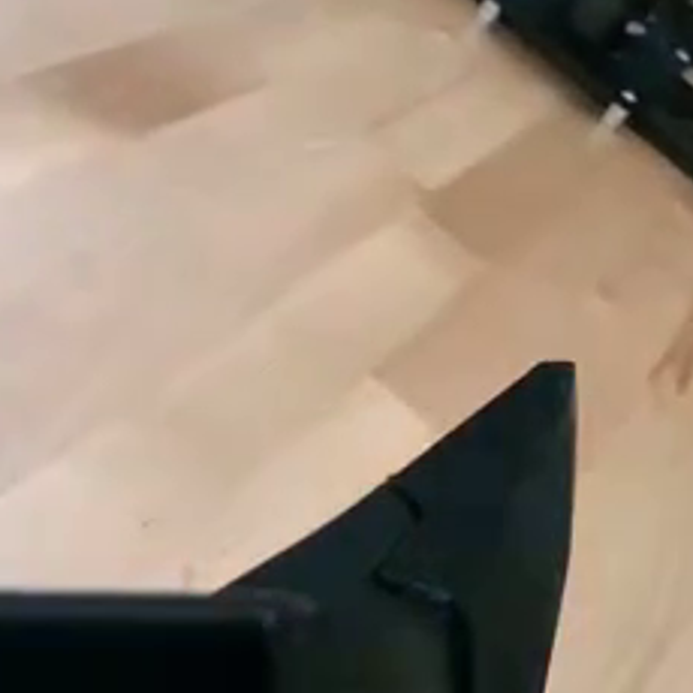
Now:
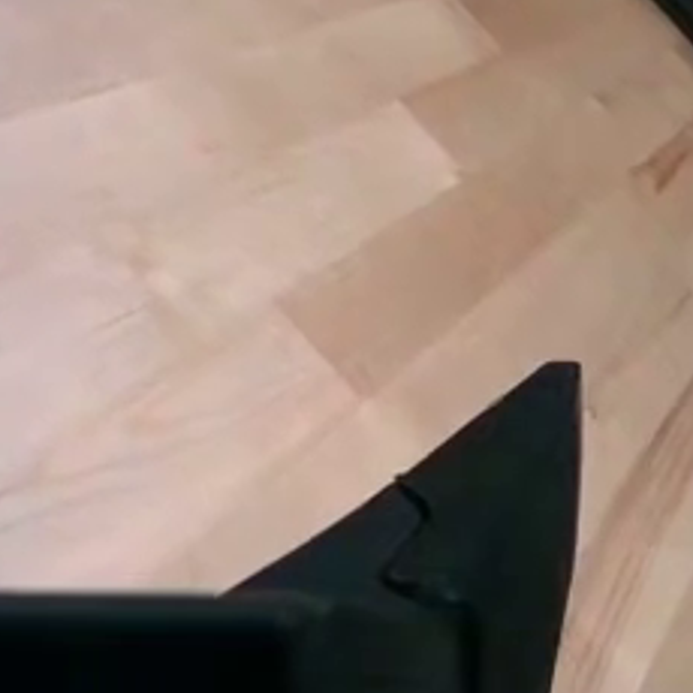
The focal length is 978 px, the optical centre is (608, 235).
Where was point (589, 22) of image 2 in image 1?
[578, 195]
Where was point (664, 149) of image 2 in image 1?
[682, 332]
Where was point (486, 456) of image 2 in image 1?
on the gripper
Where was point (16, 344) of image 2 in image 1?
out of view
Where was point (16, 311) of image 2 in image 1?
out of view
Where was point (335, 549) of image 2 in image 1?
on the gripper
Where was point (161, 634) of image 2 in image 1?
on the gripper
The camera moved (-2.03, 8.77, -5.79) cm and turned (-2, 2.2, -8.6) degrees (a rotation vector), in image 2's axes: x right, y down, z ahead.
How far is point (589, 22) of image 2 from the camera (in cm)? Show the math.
In image 1: (578, 195)
Lens distortion: small
With the camera's turn undone = (578, 195) rotated by (2, -2.2, 8.6) degrees = (549, 154)
Disparity in y = 154 − 22 = 132 px
Pixels from centre = 154 − 235 = -81 px
Depth = (focal length × move down − pixels from centre × move ahead) / disparity = (978 × 8.77 − (-81) × (-5.79)) / 132 = (8577.06 − 468.99) / 132 = 8108.07 / 132 = 61.4 cm
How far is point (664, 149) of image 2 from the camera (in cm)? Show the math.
In image 1: (682, 332)
Lens distortion: small
With the camera's turn undone = (682, 332) rotated by (2, -2.2, 8.6) degrees = (632, 305)
Disparity in y = 305 − 149 = 156 px
Pixels from centre = 305 − 235 = 70 px
Depth = (focal length × move down − pixels from centre × move ahead) / disparity = (978 × 8.77 − 70 × (-5.79)) / 156 = (8577.06 − (-405.3)) / 156 = 8982.36 / 156 = 57.6 cm
